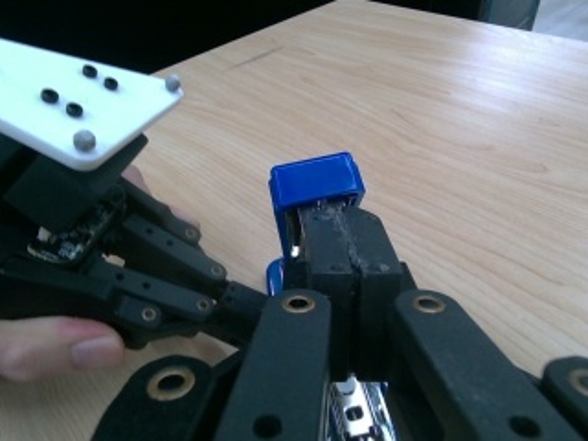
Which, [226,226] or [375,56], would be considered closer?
[226,226]

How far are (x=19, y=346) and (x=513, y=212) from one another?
10.42 inches

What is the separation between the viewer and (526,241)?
0.232 meters

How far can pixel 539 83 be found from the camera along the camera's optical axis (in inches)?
14.30

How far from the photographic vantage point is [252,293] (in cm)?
17.6

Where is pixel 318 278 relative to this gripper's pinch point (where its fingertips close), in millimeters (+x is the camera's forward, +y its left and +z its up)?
(-34, 8, -3)

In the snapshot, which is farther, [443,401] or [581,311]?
[581,311]

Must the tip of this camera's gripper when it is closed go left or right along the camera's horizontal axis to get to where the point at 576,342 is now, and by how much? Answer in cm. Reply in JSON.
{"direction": "right", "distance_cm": 12.2}

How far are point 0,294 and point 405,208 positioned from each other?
21.9cm

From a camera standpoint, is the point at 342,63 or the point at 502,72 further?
the point at 342,63

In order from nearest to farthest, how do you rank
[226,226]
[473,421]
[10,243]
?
1. [473,421]
2. [10,243]
3. [226,226]

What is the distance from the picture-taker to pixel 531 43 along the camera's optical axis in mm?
427

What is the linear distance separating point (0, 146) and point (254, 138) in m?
0.242

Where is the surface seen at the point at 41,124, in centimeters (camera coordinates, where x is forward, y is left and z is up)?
(10.4, 6.5, 2.5)

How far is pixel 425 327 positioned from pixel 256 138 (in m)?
0.304

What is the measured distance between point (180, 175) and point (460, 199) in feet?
0.696

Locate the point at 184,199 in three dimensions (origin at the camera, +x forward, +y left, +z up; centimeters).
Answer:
(30.1, 8.1, 1.6)

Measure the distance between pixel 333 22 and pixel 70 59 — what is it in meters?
0.490

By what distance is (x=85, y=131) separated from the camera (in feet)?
0.344

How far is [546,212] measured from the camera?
0.247 m

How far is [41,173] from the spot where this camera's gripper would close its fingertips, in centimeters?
9.0

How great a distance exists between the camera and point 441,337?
6.3 centimetres

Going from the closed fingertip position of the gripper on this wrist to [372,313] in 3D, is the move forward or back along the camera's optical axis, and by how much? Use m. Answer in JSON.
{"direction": "back", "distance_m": 0.034}

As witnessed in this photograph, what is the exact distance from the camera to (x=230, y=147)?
34.5 cm

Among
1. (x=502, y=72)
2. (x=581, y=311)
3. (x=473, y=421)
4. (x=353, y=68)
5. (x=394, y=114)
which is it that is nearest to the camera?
(x=473, y=421)

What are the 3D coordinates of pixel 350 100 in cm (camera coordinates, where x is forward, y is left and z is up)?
(38.1, -5.4, 11.5)

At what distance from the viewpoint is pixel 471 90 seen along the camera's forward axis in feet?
1.205
